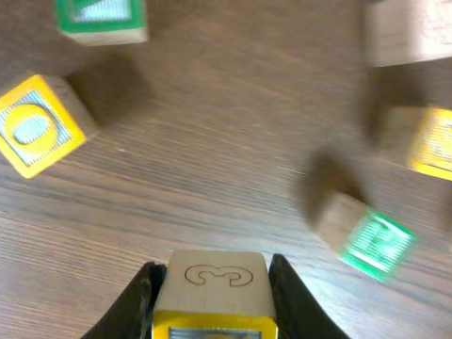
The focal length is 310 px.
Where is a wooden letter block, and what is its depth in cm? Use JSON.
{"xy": [214, 304], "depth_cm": 7.4}
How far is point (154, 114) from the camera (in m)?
0.15
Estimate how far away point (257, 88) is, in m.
0.15
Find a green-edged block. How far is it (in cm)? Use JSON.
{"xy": [379, 243], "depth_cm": 14.9}
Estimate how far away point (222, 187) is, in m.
0.16
